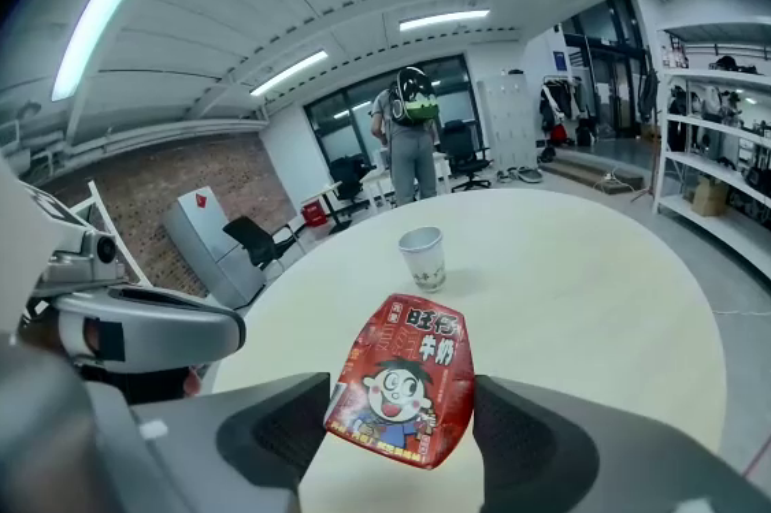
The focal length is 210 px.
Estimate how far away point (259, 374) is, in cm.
30.9
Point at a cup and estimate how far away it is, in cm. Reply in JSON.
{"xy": [432, 253], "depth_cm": 29.3}
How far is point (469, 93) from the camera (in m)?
3.616
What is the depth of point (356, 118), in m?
3.961
